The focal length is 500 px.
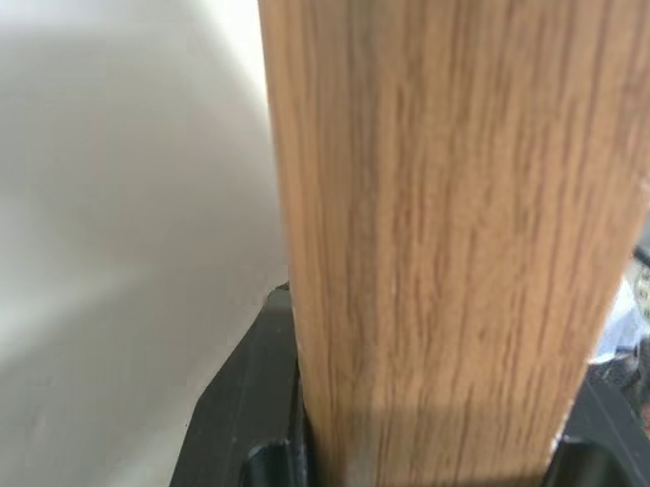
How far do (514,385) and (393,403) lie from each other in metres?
0.013

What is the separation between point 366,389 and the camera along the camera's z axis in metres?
0.050

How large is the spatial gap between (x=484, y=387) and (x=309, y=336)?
1.9 cm

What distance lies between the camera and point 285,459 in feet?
0.190

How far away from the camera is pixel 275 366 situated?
0.218 feet

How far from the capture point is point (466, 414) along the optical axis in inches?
2.04

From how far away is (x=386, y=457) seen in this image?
5.4 centimetres

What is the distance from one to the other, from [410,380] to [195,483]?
2.6cm

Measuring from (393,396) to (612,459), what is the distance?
0.027 m

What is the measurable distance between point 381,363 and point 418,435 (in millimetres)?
11

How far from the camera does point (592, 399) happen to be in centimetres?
6.0

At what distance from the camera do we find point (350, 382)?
5.1 centimetres

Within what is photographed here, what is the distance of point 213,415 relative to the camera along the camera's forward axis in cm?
6.1

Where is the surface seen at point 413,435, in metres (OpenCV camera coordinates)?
(0.010, 0.021, 0.053)

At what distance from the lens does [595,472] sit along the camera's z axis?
5.5 cm

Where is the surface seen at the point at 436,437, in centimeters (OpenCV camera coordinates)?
(1.2, 2.1, 5.3)

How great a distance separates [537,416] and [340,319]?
0.080 feet

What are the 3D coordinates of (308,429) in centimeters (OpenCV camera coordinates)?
(-0.2, 2.3, 6.1)
